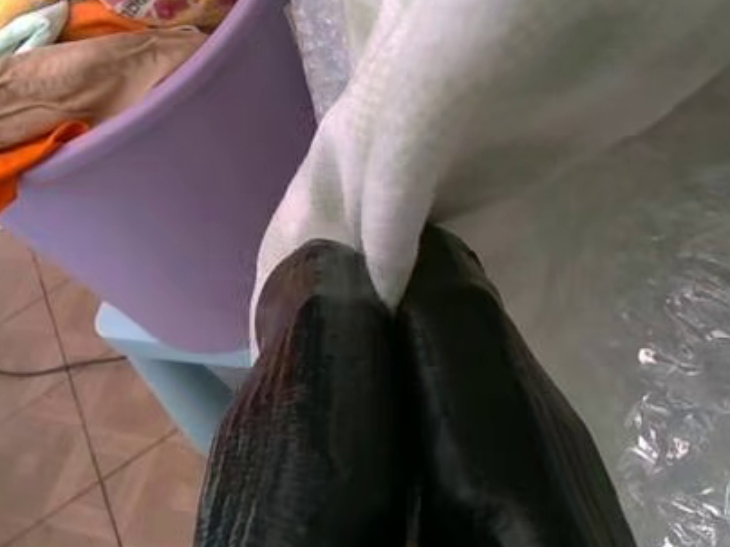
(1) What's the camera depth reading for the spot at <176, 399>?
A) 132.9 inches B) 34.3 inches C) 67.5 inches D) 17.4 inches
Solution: B)
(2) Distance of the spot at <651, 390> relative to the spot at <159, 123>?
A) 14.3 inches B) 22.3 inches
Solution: A)
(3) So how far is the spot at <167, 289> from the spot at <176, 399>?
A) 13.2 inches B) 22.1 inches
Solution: A)
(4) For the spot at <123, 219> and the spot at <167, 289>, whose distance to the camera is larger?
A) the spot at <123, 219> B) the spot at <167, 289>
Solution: B)
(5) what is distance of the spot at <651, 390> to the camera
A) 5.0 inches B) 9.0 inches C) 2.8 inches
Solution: A)
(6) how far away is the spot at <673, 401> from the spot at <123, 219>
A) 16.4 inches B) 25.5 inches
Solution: A)
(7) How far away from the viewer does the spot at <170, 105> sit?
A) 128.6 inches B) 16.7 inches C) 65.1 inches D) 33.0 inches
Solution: B)
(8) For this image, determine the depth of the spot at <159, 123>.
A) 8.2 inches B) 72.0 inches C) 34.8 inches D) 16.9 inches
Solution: D)
